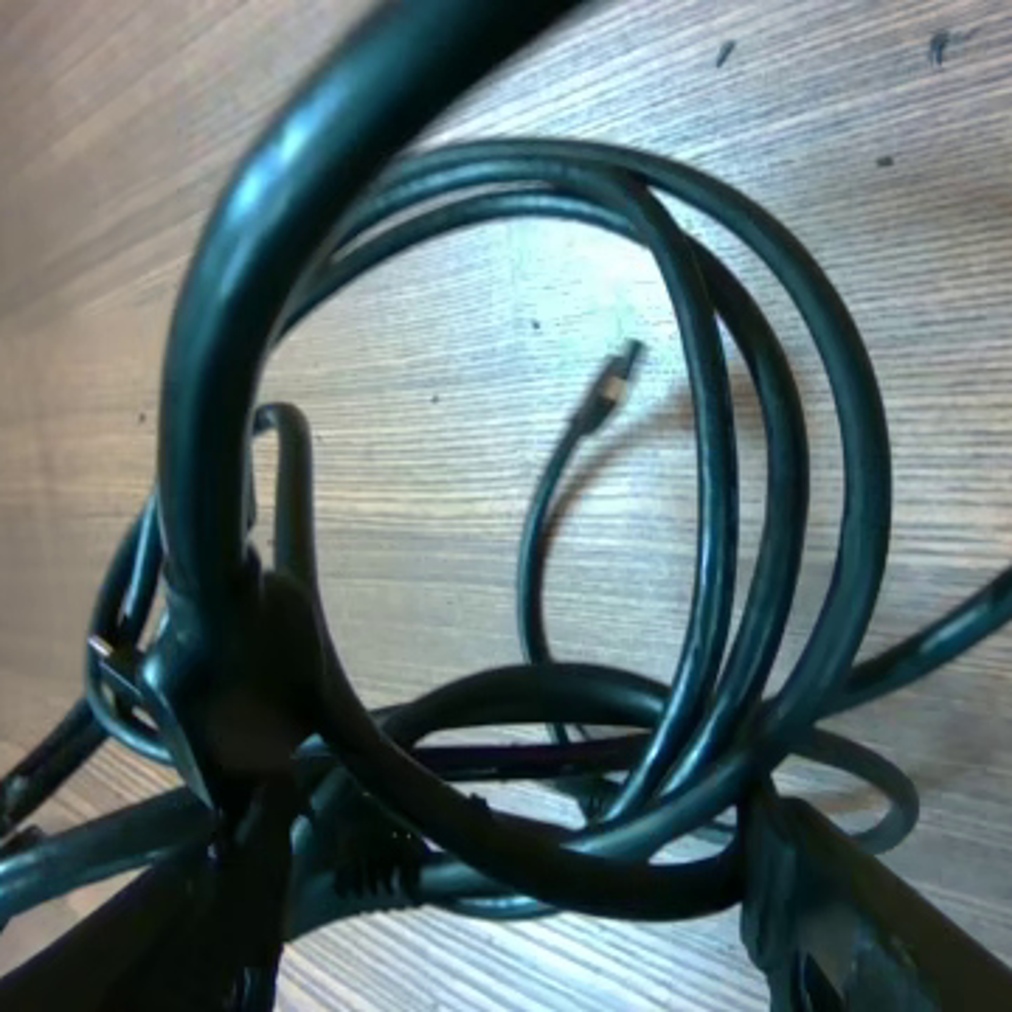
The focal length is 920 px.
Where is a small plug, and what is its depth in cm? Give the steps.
Pixel: (608, 389)
Opposite edges: (582, 435), (638, 341)
Size in the image = sqrt((638 - 582)**2 + (435 - 341)**2) = 109 px
Physical size ~ 3.3 cm
Distance from the camera = focal length * physical size / size in the image = 920 * 3.3 / 109 = 27.9 cm
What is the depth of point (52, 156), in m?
0.476
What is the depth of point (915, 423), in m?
0.211
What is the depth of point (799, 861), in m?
0.079
